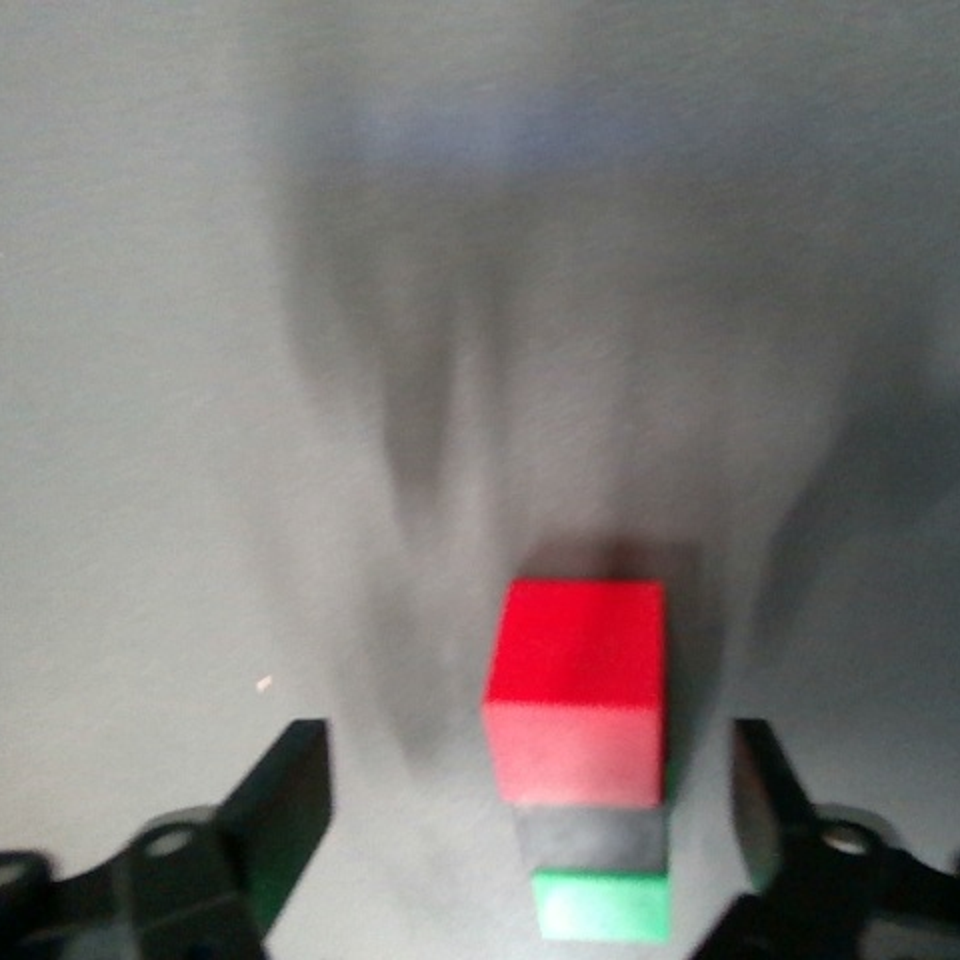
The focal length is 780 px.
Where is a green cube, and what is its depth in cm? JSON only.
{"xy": [625, 909], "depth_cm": 20.0}
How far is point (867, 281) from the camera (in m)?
0.129
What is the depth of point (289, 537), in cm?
17.3
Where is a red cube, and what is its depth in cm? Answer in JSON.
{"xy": [575, 695], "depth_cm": 15.0}
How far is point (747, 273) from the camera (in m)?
0.130
